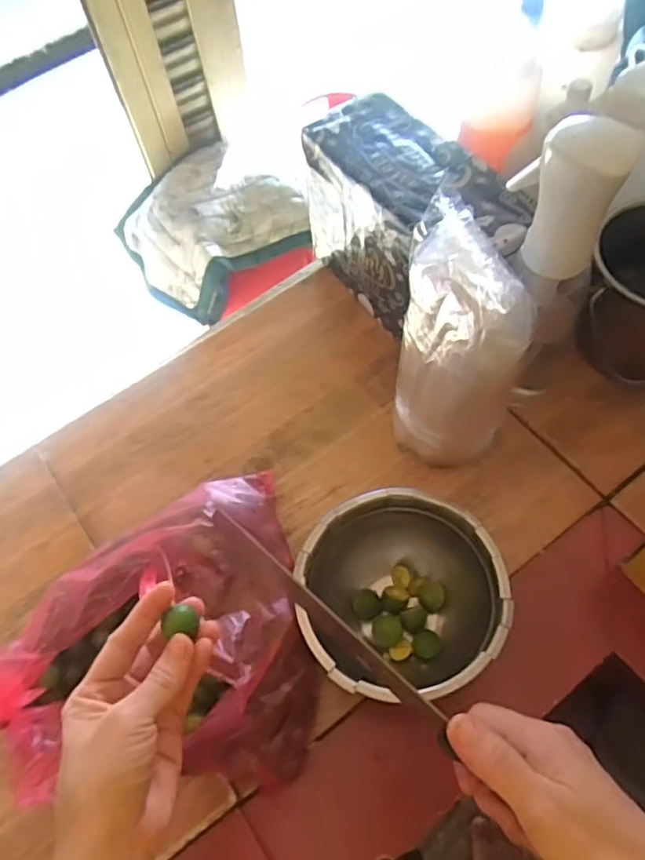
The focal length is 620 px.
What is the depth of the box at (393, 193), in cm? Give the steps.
Endpoints: (350, 99), (506, 258)
Real size ≈ 22.1 cm
Apparent size = √((506 − 350)² + (258 − 99)²) = 223 px
Distance = focal length × real size / apparent size = 620 × 22.1 / 223 = 61.4 cm
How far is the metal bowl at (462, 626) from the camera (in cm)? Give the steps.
Endpoints: (294, 606), (514, 606)
Real size ≈ 17.7 cm
Apparent size = 514 − 294 = 220 px
Distance = focal length × real size / apparent size = 620 × 17.7 / 220 = 49.9 cm
